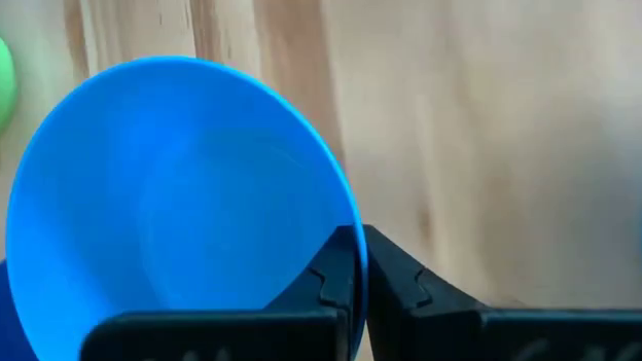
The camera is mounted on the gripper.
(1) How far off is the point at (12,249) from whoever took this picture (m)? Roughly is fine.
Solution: About 0.11 m.
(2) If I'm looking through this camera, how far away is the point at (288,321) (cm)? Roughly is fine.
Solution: About 3 cm.
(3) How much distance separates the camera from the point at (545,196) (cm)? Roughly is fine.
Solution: About 18 cm from the camera.
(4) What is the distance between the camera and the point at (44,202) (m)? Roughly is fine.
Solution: I'd say 0.11 m.
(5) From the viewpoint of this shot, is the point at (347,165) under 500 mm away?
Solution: Yep
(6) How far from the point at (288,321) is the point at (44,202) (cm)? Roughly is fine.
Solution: Looks like 12 cm.
